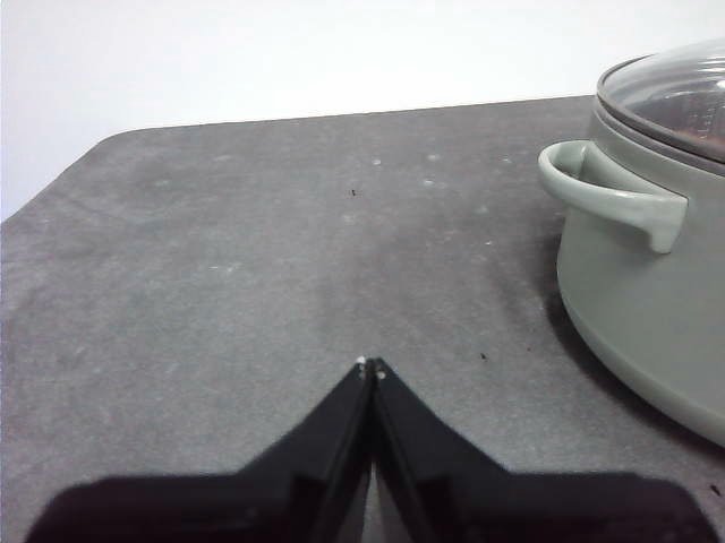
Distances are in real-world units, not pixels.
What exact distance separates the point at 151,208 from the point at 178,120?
0.27 meters

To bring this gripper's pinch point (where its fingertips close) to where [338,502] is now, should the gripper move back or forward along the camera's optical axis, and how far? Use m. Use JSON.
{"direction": "back", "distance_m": 0.048}

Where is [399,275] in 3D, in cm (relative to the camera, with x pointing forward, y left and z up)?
(37.4, -2.1, -0.2)

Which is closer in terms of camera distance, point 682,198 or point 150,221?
point 682,198

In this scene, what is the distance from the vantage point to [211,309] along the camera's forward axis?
35.1 cm

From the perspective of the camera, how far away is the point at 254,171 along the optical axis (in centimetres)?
56.3

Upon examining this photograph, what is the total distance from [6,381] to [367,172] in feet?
1.18

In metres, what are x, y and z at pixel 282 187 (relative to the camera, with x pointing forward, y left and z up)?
(0.521, 0.089, 0.086)

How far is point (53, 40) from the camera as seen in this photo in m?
0.65

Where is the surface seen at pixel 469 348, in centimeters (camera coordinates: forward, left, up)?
(30.4, -5.8, -4.6)

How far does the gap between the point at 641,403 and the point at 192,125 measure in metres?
0.66

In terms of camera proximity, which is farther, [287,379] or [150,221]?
[150,221]

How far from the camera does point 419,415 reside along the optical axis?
98 mm

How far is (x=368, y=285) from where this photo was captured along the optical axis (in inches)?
14.37

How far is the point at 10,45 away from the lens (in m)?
0.65

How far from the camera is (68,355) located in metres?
0.32

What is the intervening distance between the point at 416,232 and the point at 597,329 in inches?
7.81

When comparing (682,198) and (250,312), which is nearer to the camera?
(682,198)

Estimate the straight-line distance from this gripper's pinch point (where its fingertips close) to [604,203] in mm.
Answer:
124

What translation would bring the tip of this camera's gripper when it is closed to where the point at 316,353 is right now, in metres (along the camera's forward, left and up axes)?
(0.176, 0.033, -0.022)

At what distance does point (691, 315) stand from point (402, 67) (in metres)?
0.58

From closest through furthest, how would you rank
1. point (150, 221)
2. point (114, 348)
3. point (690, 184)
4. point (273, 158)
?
point (690, 184) → point (114, 348) → point (150, 221) → point (273, 158)

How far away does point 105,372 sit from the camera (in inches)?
11.99

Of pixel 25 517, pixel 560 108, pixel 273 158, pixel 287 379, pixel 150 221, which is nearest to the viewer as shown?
pixel 25 517

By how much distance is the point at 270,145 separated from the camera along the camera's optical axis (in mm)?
634

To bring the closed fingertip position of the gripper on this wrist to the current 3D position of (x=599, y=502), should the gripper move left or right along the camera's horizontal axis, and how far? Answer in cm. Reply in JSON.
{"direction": "right", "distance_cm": 2.4}

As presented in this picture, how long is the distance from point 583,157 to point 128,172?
507mm
